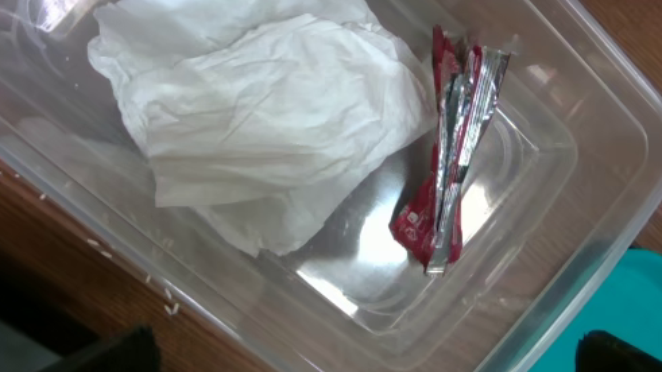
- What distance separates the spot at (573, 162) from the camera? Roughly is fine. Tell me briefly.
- I'd say 11 inches.
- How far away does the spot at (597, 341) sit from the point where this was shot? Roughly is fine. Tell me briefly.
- I'd say 3 inches.
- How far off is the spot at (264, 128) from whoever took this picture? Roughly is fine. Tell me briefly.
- Roughly 9 inches from the viewpoint.
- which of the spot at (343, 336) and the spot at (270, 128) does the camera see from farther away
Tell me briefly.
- The spot at (343, 336) is farther.
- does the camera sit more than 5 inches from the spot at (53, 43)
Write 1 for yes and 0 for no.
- 1
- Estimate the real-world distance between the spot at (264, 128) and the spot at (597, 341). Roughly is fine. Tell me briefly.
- Roughly 7 inches in a straight line.
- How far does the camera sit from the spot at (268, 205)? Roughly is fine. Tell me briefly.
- 9 inches from the camera.
